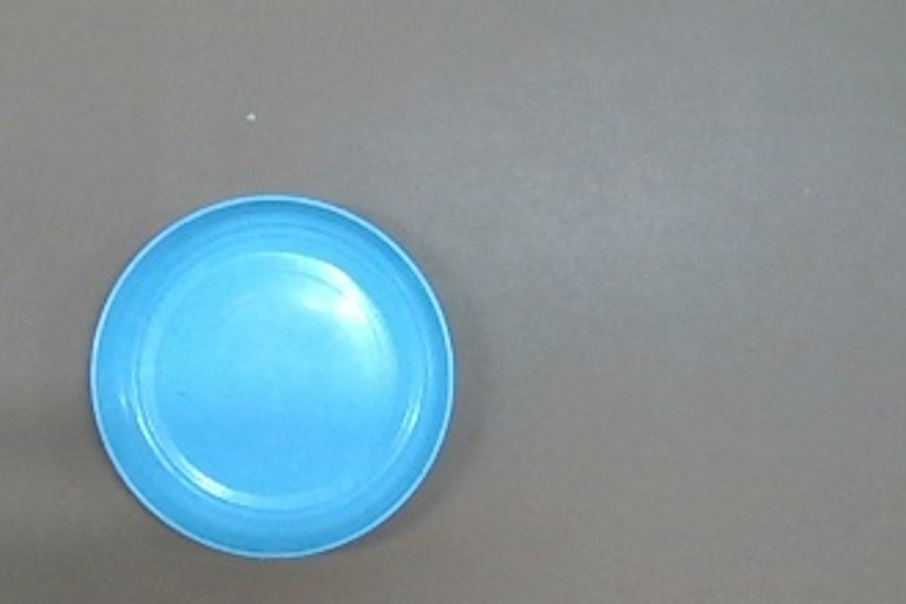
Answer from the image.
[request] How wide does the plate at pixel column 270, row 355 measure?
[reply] About 19.6 centimeters
